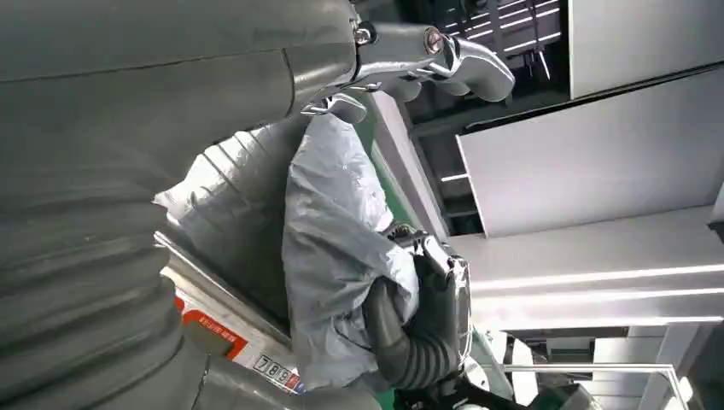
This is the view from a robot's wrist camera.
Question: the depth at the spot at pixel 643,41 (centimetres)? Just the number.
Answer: 193

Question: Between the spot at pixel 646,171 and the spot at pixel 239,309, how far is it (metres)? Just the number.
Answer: 2.76

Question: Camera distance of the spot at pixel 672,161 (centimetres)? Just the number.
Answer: 222

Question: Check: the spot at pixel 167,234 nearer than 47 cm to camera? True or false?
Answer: True

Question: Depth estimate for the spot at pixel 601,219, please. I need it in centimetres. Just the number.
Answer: 255

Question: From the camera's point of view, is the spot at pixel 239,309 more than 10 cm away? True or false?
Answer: True

